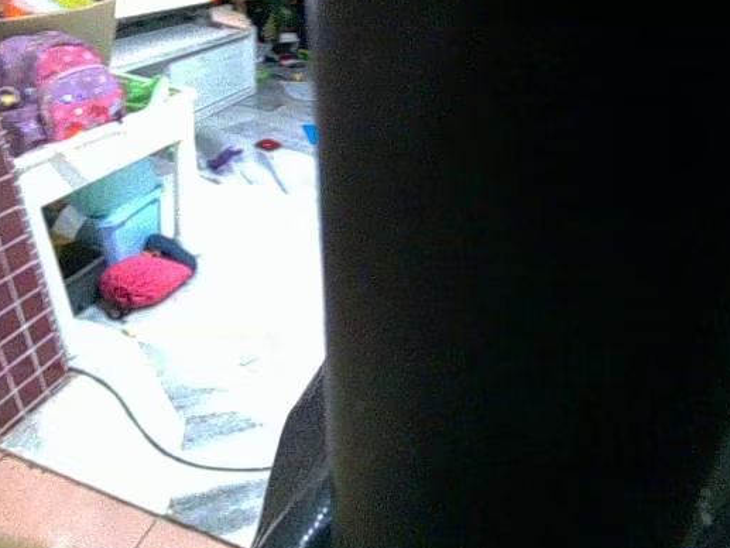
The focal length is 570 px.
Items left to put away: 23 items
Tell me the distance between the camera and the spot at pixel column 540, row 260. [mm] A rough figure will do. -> 51
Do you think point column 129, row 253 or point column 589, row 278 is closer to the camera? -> point column 589, row 278
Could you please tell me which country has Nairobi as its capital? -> Nairobi is the capital of Kenya.
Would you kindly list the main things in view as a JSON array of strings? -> ["backpack", "white table or shelf unit", "storage bins", "red and dark bundle", "white drawer unit", "dark cable", "tiled wall", "floor", "large dark object"]
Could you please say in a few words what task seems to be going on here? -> Unclear, possibly tidying a cluttered room
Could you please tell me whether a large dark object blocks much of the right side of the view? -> Yes, a large dark object blocks much of the right side.
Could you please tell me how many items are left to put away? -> 23 items
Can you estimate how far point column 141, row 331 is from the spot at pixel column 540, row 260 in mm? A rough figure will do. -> 1252
